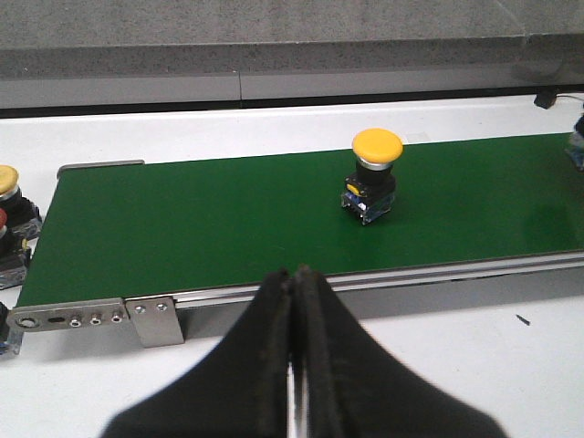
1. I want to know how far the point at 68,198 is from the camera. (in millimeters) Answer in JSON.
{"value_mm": 393}
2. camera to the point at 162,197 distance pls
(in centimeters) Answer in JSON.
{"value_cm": 39.6}
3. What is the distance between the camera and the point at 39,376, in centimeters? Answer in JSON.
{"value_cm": 35.1}
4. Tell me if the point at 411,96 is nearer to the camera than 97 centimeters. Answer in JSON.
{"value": true}
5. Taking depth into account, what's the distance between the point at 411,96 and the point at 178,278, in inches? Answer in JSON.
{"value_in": 17.5}
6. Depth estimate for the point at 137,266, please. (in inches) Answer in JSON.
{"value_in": 13.5}
